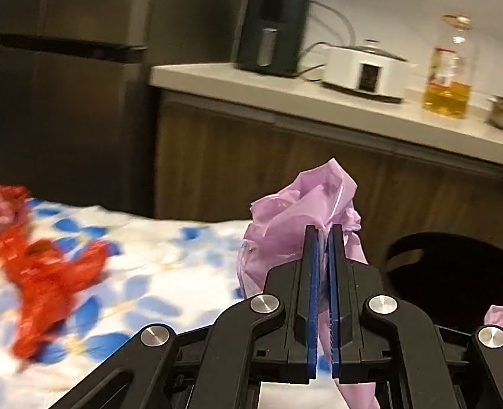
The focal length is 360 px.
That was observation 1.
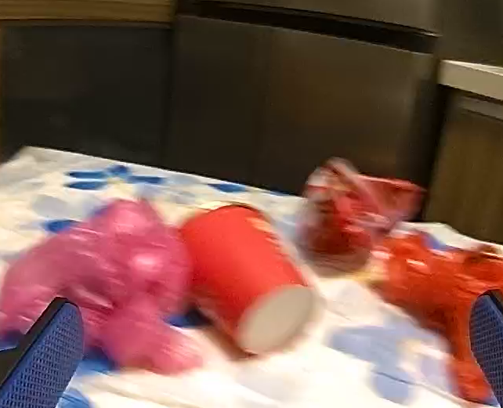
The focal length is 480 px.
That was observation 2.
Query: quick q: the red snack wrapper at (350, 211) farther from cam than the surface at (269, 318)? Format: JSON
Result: {"estimate": true}
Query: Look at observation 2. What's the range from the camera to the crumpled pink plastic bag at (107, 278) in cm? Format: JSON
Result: {"estimate_cm": 22.9}
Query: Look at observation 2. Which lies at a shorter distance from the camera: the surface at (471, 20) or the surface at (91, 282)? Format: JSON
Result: {"estimate": "surface at (91, 282)"}
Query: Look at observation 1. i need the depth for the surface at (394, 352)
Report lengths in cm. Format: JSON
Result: {"estimate_cm": 6.8}
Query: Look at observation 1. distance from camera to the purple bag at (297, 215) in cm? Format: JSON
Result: {"estimate_cm": 12.7}
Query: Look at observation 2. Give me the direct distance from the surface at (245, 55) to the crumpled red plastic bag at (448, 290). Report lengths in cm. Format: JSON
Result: {"estimate_cm": 87.8}
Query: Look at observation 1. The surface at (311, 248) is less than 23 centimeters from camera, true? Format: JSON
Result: {"estimate": true}
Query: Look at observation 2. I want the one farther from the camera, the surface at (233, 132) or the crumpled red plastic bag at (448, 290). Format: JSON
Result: {"estimate": "surface at (233, 132)"}
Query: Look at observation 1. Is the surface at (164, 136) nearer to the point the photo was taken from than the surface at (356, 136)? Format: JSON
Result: {"estimate": false}
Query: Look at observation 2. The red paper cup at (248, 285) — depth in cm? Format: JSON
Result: {"estimate_cm": 25.3}
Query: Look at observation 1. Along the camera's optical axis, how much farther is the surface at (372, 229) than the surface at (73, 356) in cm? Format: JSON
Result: {"estimate_cm": 59.4}
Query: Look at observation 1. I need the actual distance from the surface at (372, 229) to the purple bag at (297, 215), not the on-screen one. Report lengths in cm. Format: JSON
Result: {"estimate_cm": 77.0}
